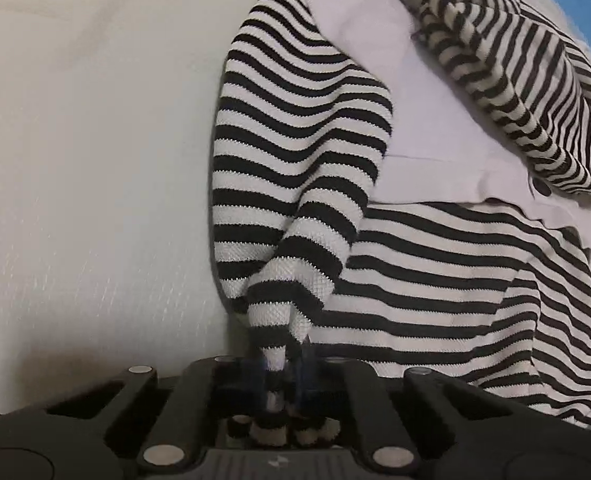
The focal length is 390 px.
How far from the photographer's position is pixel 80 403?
2.85 inches

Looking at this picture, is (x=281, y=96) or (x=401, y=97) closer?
(x=281, y=96)

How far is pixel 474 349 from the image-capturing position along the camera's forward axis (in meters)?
0.204

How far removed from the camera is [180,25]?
0.615 feet

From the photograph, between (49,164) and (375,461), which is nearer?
(375,461)

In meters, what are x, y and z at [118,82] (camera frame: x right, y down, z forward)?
(-0.086, -0.079, 0.169)

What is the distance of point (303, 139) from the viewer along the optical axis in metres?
0.192

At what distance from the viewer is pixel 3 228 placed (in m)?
0.136

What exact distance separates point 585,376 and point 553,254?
11.9cm

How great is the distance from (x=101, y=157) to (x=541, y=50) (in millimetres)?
366

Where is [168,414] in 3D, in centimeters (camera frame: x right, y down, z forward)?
(-2.6, 3.6, 7.2)

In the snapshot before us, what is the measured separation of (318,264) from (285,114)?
0.279 feet

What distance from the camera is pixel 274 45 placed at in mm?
202

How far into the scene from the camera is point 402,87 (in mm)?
236

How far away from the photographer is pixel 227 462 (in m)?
0.058

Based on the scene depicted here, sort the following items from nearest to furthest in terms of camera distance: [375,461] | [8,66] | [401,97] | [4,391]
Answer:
[375,461]
[4,391]
[8,66]
[401,97]

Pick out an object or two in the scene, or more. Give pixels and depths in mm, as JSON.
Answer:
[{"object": "single striped garment", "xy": [422, 285], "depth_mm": 200}]

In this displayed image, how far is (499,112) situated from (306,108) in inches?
6.40
